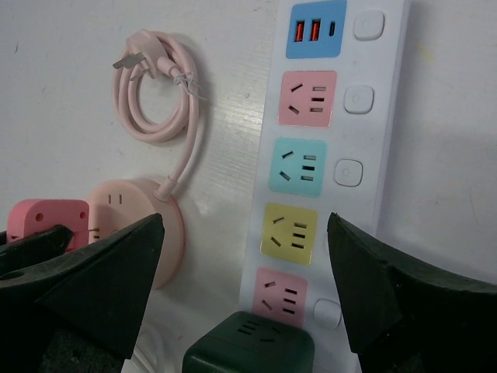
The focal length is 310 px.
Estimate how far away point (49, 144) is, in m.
0.338
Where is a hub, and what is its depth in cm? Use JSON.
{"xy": [129, 210], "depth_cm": 24.8}
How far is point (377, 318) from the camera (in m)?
0.086
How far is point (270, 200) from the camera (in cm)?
19.5
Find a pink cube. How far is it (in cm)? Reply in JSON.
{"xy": [46, 217], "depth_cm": 21.0}
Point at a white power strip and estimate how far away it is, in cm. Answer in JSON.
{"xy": [373, 155], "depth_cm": 16.9}
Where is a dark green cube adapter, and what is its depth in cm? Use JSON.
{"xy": [248, 346], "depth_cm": 15.7}
